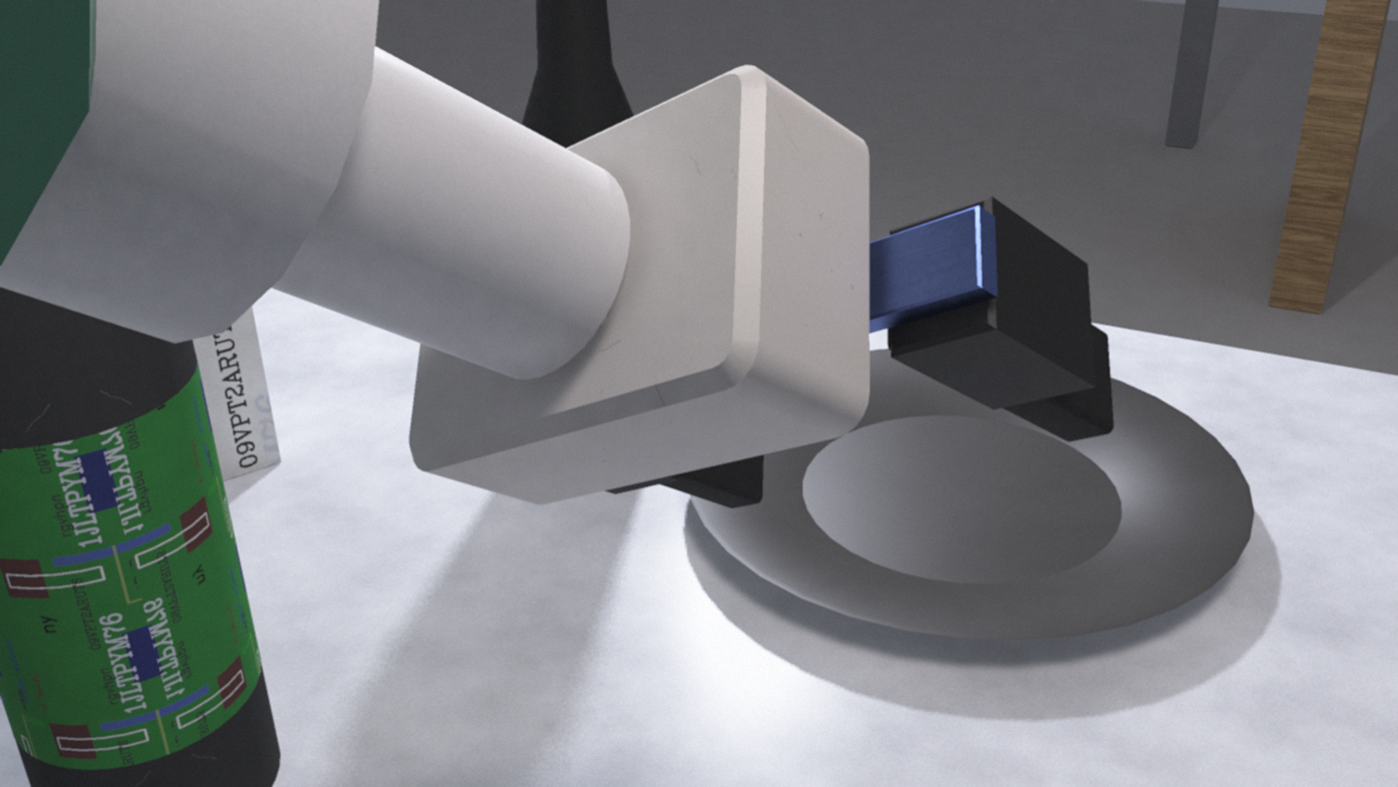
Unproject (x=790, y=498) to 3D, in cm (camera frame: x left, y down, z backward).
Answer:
(-4.0, 4.6, -59.6)

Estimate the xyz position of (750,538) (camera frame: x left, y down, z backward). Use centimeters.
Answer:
(-2.1, 5.9, -55.6)

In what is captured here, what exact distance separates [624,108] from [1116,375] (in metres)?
0.297

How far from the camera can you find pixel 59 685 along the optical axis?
39.4cm

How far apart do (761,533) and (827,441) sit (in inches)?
3.73

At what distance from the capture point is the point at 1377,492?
1.979 feet

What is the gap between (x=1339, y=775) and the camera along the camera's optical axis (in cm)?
45.2

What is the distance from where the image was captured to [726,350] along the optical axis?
8.47 inches

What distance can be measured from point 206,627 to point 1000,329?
277 millimetres

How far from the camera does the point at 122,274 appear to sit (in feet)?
0.589

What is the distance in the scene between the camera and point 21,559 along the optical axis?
1.225 feet

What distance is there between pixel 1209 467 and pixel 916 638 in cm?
17.1

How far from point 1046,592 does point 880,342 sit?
24.4cm

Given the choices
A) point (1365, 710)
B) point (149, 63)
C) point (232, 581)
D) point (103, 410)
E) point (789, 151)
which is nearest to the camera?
point (149, 63)

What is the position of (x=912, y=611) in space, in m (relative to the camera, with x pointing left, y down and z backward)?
(-0.079, 0.081, -0.512)

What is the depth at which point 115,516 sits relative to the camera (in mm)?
375

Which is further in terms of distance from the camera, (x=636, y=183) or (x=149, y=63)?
(x=636, y=183)

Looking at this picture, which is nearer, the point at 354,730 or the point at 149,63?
the point at 149,63

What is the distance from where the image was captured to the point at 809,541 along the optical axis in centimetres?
56.3

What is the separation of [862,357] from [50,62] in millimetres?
138

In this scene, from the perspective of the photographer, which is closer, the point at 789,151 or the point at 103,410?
the point at 789,151

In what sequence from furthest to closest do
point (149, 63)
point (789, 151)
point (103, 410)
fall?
point (103, 410) → point (789, 151) → point (149, 63)

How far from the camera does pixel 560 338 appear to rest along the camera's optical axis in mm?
232
